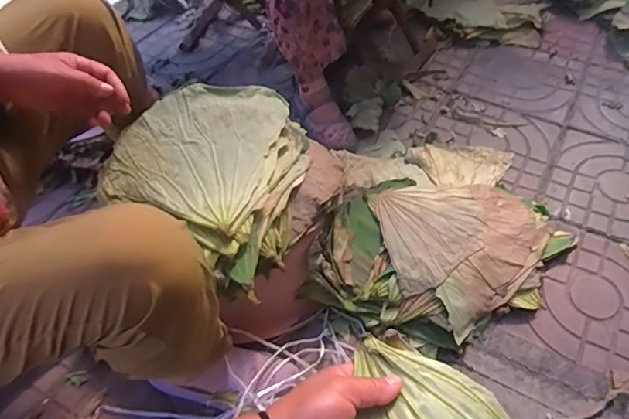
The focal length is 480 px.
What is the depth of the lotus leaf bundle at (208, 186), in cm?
80.0
